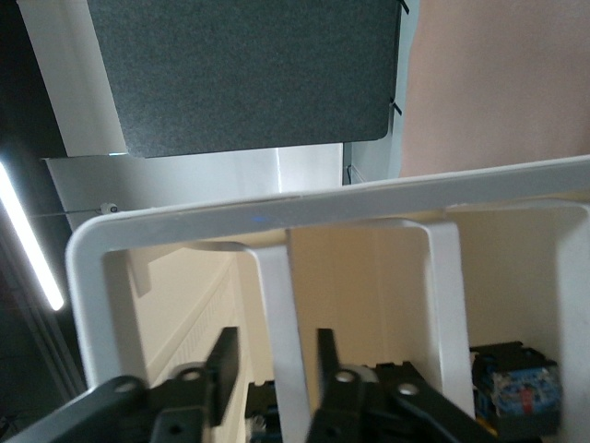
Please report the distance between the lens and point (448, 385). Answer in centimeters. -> Approximately 14.6 centimetres.
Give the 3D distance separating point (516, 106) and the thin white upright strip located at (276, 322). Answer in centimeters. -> 30.7 centimetres or so.
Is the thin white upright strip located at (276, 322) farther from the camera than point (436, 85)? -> No.
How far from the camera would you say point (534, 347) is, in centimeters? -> It's roughly 19.5 centimetres from the lens.
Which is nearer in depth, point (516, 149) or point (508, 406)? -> Point (508, 406) is the nearer one.
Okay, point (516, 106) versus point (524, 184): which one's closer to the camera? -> Pretty sure it's point (524, 184).
